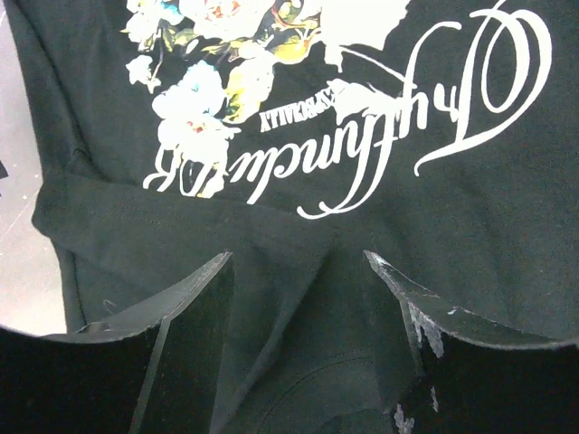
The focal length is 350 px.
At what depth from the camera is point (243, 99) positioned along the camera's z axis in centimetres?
20.5

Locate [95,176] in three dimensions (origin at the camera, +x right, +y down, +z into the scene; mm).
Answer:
(-138, -28, 244)

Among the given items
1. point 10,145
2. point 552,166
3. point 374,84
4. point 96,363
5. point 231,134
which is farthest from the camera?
point 10,145

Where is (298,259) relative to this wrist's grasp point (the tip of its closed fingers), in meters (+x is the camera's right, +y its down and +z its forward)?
(0.001, 0.003, 0.035)

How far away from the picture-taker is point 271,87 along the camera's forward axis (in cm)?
19.9

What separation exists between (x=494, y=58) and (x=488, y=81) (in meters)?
0.01

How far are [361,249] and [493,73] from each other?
10.1 centimetres

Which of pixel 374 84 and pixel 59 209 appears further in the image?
pixel 59 209

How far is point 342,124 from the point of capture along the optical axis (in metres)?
0.18

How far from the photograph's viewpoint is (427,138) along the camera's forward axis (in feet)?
0.55

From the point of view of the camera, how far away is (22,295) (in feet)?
0.89

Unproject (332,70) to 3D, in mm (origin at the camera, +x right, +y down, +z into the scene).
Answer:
(20, -78, 187)

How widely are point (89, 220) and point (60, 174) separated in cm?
4.7

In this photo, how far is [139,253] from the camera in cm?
22.7

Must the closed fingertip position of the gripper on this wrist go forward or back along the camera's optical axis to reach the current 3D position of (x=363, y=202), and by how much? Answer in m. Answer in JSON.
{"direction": "forward", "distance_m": 0.029}

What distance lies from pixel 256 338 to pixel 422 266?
98mm

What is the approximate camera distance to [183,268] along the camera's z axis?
8.42 inches

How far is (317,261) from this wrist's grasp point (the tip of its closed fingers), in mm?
32

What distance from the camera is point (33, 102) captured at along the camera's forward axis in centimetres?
27.1

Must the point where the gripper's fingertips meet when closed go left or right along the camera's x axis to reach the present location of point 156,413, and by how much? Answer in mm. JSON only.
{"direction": "left", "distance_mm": 30}

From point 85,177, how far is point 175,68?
0.10 meters

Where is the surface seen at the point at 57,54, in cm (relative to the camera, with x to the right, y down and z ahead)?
(-17.9, -12.3, 26.4)

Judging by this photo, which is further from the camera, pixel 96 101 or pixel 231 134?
pixel 96 101

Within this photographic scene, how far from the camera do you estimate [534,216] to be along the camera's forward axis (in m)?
0.15

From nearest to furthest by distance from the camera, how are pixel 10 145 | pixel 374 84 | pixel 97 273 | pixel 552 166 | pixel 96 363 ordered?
pixel 96 363 < pixel 552 166 < pixel 374 84 < pixel 97 273 < pixel 10 145

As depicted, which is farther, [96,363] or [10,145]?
[10,145]

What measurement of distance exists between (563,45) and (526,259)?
0.09 m
